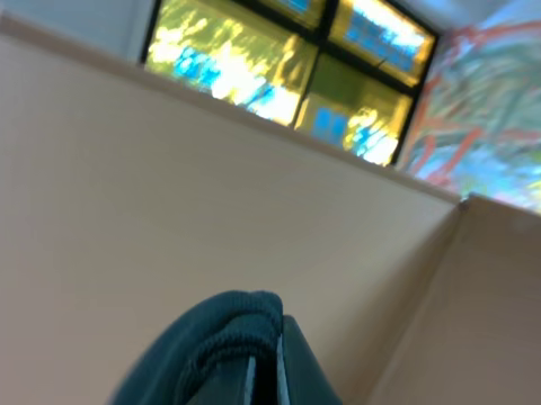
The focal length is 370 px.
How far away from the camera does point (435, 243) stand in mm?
987

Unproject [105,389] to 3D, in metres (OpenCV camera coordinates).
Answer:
(-0.327, 0.372, 0.718)

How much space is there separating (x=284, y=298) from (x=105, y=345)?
1.233 feet

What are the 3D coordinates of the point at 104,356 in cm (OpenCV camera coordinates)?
(-31.6, 29.2, 69.0)

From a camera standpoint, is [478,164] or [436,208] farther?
[478,164]

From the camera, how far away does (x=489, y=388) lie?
0.877 meters

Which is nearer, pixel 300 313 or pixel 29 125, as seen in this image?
pixel 29 125

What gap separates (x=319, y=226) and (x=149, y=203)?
0.361 meters

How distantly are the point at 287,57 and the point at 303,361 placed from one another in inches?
99.79

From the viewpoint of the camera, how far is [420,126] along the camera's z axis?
271.5 cm

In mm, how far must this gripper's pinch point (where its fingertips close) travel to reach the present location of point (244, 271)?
672

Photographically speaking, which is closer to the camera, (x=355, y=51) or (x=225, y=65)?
(x=225, y=65)

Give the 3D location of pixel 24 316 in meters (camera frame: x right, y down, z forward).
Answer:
(-0.409, 0.190, 0.602)

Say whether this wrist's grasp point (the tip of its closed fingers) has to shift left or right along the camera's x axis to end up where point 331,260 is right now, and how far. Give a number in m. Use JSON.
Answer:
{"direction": "right", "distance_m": 0.143}

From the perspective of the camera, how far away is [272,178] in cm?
70.5

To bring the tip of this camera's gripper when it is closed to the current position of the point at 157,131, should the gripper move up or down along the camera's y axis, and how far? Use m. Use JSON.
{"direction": "up", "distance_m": 0.149}

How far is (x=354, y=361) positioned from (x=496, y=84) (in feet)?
6.955

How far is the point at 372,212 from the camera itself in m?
0.846

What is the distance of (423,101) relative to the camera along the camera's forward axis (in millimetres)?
2728

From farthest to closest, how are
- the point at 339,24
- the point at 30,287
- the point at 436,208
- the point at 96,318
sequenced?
the point at 339,24 → the point at 436,208 → the point at 96,318 → the point at 30,287

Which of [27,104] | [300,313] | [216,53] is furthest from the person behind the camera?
[216,53]

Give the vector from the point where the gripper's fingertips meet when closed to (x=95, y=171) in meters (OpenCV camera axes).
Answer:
(-0.274, -0.083, 0.477)

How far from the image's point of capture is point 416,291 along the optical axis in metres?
1.028

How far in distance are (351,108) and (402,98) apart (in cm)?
48.7

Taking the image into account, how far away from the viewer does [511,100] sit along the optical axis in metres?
2.216

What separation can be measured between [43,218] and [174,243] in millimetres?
211

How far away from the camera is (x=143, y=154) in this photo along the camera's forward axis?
1.945ft
